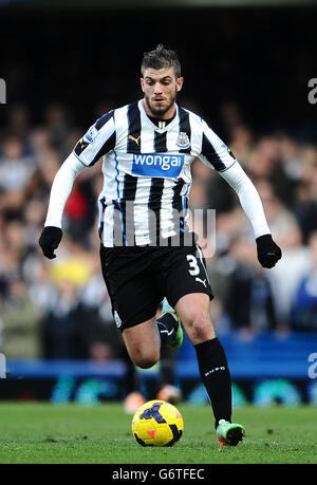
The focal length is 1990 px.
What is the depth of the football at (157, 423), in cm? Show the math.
Endpoints: (131, 424), (184, 424)
Real size ≈ 33.2 cm
Apparent size = 184 - 131 = 53 px
Distance = focal length × real size / apparent size = 1990 × 33.2 / 53 = 1246.6 cm
